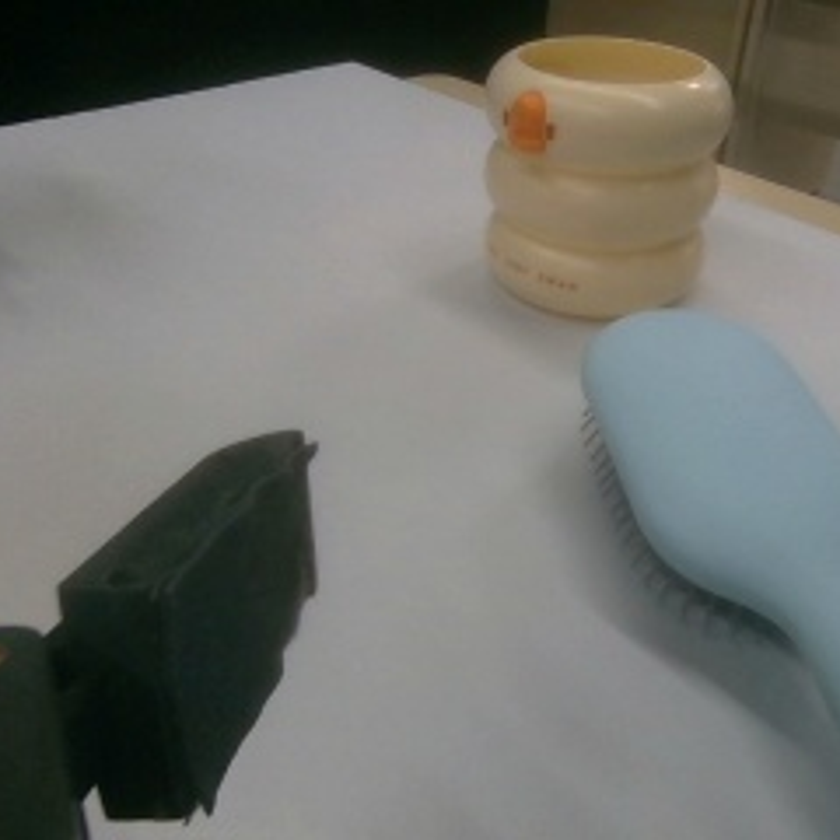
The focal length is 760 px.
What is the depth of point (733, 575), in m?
0.19
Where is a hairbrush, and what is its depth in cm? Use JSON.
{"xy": [747, 481], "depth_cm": 20.0}
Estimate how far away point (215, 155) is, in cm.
48.0
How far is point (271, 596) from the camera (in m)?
0.08
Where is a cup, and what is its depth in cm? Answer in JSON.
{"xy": [607, 106], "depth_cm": 28.2}
